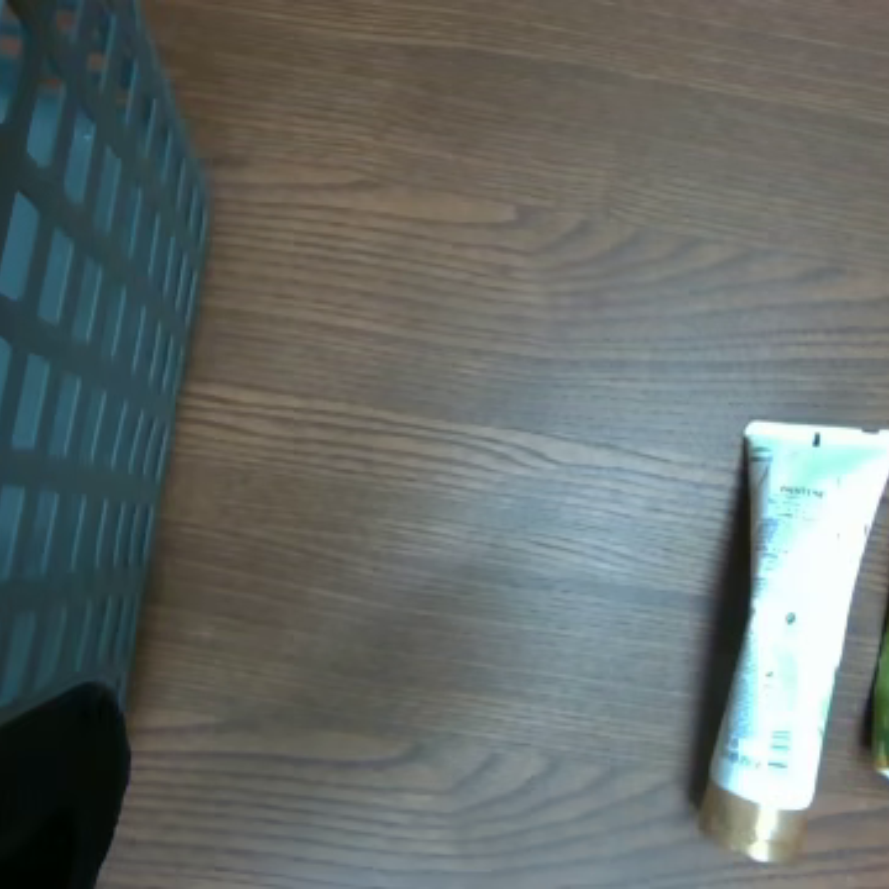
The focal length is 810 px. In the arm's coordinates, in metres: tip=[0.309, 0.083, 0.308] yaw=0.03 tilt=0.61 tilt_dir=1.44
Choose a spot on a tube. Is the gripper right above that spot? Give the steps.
Tube: pixel (818, 465)
Spot straight below the gripper: (464, 602)
Offset right in the image: about 0.172 m
Offset up in the image: about 0.069 m
Image right, in the arm's axes = (cos(yaw), sin(yaw)) = (cos(0.03), sin(0.03)) = (1.000, 0.030)
Image up, in the arm's axes = (-sin(yaw), cos(yaw)) = (-0.030, 1.000)
Move = offset right * image right + offset up * image up = 0.172 * (1.000, 0.030) + 0.069 * (-0.030, 1.000) = (0.170, 0.074) m
Goal = tip + move = (0.309, 0.083) + (0.170, 0.074) = (0.479, 0.157) m
Distance to move = sqrt(0.170^2 + 0.074^2) = 0.185 m
Lined up (within 0.02 m)? 0.185 >= 0.02, so no
